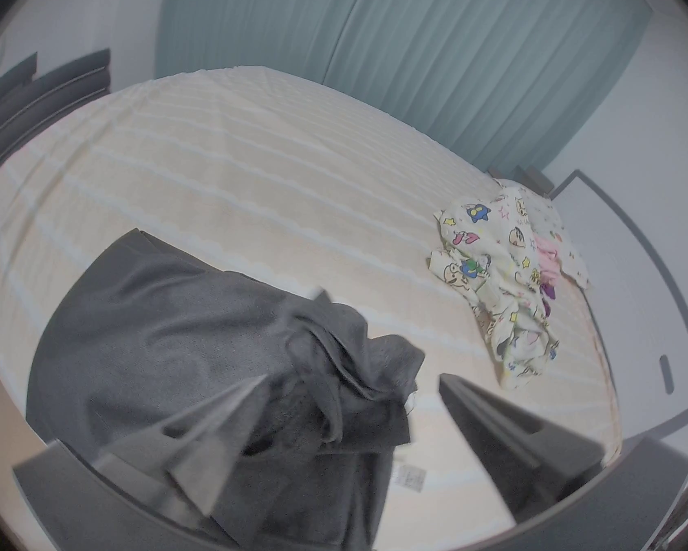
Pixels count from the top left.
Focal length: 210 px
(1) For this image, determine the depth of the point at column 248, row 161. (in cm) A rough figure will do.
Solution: around 29 cm
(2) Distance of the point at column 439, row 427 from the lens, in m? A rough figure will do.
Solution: around 0.17 m
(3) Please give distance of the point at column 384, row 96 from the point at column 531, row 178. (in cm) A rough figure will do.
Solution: around 117 cm
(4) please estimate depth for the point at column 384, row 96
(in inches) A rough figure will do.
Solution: around 43 in
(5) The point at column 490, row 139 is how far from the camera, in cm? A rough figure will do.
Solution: around 113 cm
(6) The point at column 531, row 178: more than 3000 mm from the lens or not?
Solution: nope
